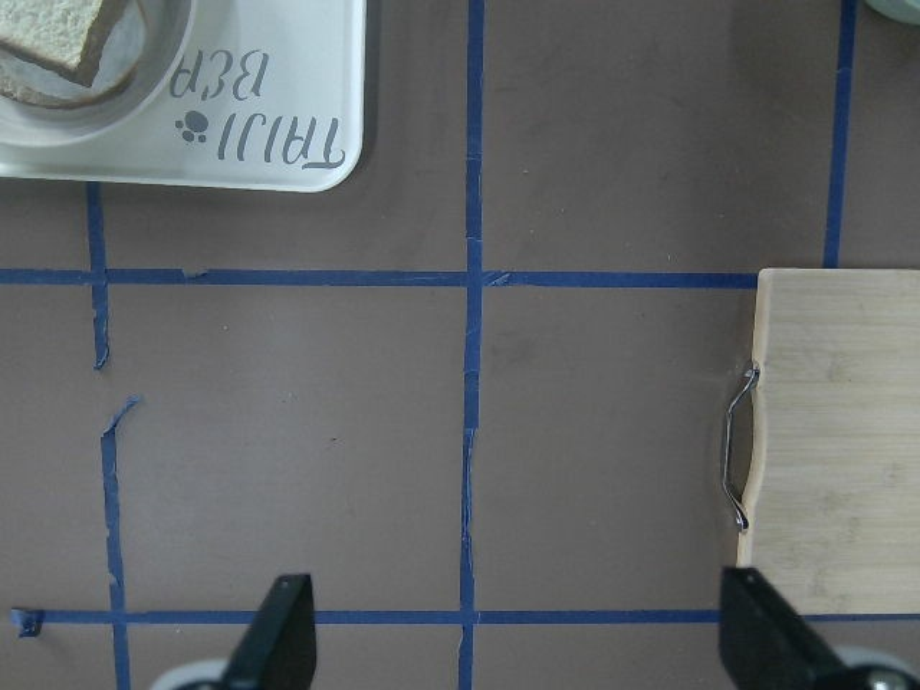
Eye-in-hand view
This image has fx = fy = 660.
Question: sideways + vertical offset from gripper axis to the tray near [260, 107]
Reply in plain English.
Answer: The in-plane displacement from the gripper axis to the tray near [260, 107] amounts to 141 mm left and 184 mm up.

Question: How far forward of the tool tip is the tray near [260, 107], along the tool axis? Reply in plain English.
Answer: Along where the gripper points, the separation between its tips and the tray near [260, 107] is 279 mm.

